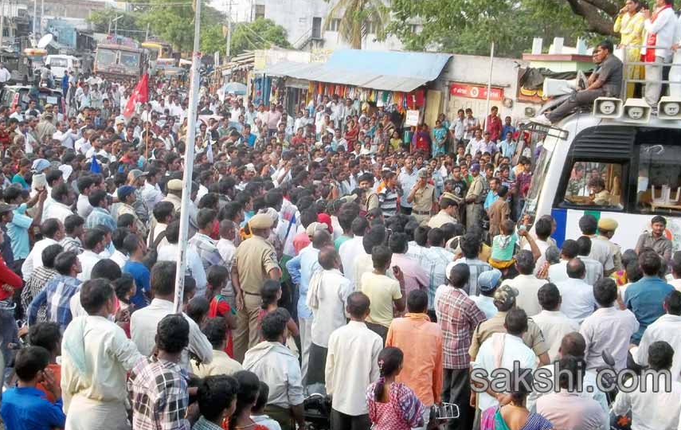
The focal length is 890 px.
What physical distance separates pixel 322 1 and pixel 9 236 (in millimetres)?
50882

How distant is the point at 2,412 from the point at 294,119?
21982 mm

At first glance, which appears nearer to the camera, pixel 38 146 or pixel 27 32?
pixel 38 146

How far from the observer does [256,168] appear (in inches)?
604

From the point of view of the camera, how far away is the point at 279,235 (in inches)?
411

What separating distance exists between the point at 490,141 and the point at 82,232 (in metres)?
12.1

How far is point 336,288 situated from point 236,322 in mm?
910

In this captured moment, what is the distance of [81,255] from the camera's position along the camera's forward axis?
25.9 ft

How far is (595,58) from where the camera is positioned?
35.0 ft

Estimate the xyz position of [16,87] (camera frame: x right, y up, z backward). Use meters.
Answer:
(-10.47, 4.10, -28.76)

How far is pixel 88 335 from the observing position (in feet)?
17.9

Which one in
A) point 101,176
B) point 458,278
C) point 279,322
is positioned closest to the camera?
point 279,322

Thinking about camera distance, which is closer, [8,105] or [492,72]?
[492,72]

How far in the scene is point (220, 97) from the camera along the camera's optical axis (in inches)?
1436

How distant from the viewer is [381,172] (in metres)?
14.8

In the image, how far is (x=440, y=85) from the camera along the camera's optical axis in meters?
23.6

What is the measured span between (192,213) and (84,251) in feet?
10.0

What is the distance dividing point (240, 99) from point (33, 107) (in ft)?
23.7

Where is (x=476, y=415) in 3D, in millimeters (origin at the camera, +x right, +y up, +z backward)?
(1099, -1616, -7133)

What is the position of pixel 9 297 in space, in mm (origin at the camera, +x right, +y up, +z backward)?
(-2956, -737, -7975)

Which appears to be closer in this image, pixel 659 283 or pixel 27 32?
pixel 659 283

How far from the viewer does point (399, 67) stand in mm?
25460

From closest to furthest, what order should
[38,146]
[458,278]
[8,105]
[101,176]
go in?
[458,278] → [101,176] → [38,146] → [8,105]
